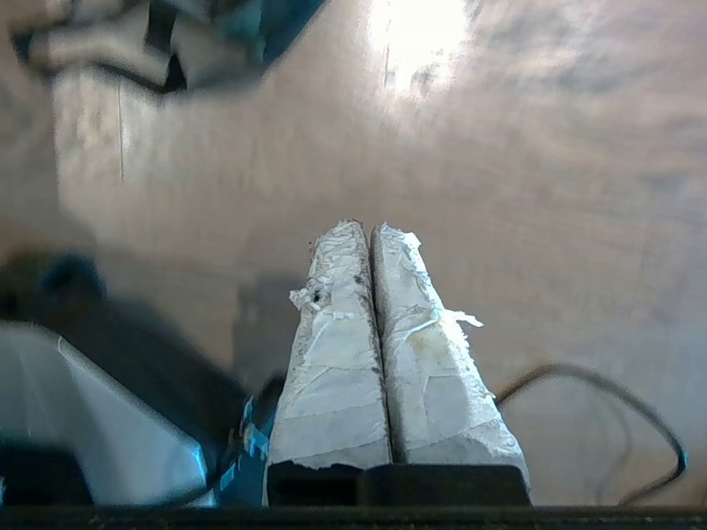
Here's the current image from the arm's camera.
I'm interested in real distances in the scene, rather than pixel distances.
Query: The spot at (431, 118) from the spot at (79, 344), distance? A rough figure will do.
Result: 41 centimetres
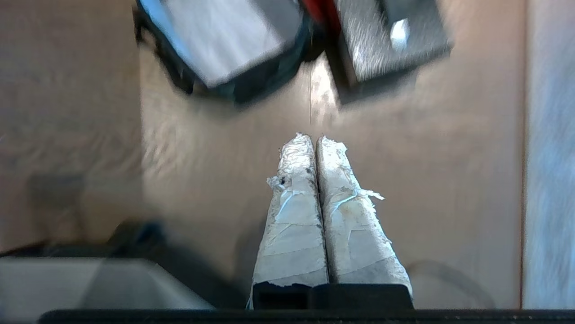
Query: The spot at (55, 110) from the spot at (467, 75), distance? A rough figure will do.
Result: 91 centimetres
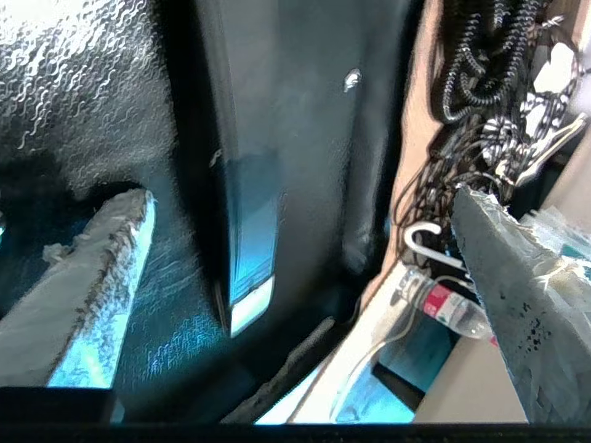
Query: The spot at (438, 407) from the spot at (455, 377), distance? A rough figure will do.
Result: 7 centimetres
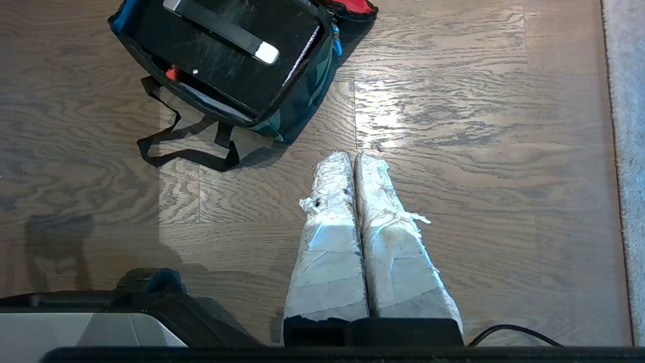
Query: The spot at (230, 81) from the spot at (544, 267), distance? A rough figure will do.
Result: 62 centimetres
